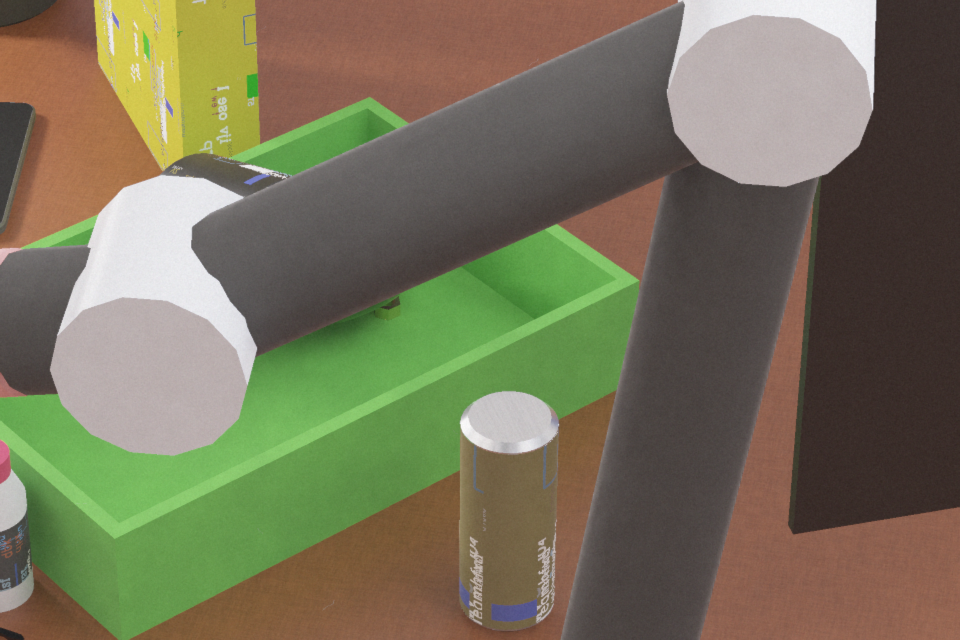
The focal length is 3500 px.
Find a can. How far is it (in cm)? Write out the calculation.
Location: (508, 510)
Endpoints: (460, 511), (556, 511)
Size in pixels = 556 − 460 = 96 px
Physical size ≈ 5.2 cm
Distance from the camera = focal length × physical size / size in pixels = 3500 × 5.2 / 96 = 189.6 cm
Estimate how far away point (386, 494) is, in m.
2.03
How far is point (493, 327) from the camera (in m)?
2.17
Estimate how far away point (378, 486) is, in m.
2.02
